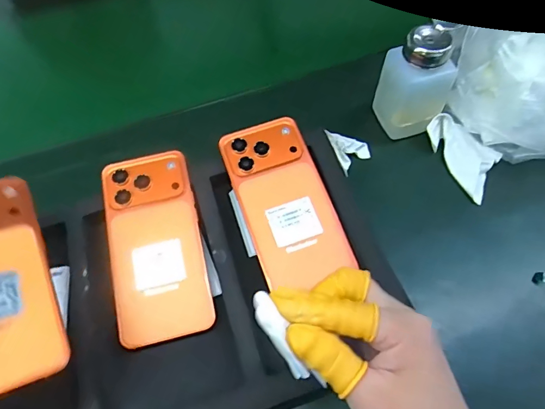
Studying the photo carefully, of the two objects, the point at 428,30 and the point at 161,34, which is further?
the point at 161,34

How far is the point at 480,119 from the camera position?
0.417 m

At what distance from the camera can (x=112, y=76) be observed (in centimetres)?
82.5

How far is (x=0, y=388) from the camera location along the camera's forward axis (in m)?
0.228

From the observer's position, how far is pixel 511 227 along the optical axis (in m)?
0.372

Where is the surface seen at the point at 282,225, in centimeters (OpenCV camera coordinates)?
(0.8, 1.8, 35.3)

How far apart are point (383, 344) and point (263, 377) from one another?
0.126 m

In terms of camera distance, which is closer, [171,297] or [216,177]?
[171,297]

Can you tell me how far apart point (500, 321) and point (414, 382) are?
200 mm

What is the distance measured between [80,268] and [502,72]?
0.414 meters

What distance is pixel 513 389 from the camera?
0.307 meters

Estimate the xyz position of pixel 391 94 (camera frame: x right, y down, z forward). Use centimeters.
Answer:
(11.2, -10.3, 38.6)

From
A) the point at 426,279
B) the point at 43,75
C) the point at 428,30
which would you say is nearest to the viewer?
the point at 428,30

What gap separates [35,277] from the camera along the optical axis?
0.268m

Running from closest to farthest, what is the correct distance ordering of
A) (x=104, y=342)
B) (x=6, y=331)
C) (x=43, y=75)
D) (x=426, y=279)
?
(x=6, y=331) → (x=104, y=342) → (x=426, y=279) → (x=43, y=75)

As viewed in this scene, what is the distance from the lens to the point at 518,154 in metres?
0.387

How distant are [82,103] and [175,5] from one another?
0.872ft

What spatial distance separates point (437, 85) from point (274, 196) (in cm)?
17.5

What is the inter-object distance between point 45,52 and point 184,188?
588mm

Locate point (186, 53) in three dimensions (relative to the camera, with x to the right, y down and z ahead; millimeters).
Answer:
(-174, -305, 826)

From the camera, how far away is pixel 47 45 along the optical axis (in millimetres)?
757

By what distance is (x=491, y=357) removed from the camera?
0.329 m

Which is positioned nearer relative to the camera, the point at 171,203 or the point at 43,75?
the point at 171,203
